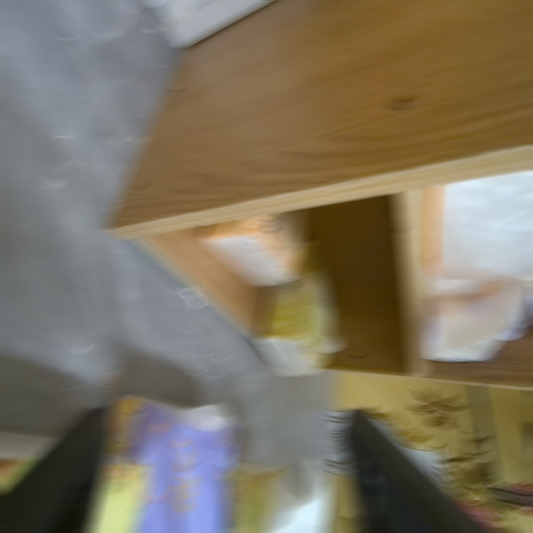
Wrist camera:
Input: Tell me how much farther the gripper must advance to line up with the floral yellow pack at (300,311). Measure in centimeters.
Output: 19.4 centimetres
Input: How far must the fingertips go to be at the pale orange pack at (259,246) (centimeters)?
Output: 15.9 centimetres
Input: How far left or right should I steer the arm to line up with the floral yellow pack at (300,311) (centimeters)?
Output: 8.2 centimetres right
